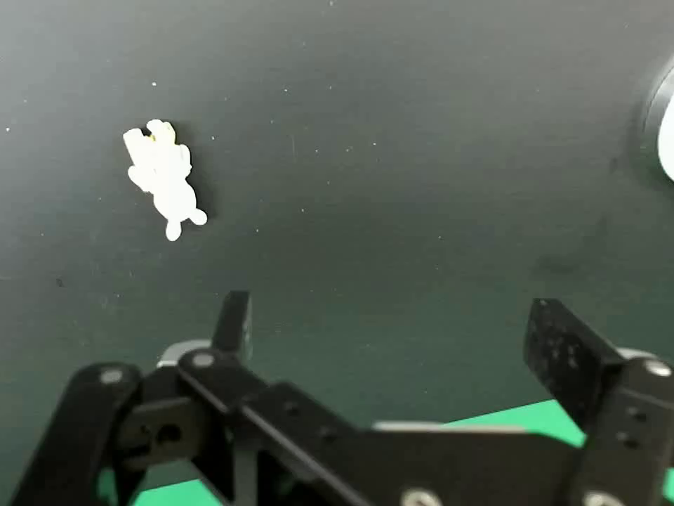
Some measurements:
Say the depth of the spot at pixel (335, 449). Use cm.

8.2

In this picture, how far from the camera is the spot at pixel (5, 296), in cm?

46.9

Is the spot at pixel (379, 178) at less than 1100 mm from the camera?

yes

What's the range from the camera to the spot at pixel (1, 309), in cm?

47.6

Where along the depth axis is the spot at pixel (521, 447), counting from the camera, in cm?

9.5

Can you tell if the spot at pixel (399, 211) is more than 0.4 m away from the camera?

yes

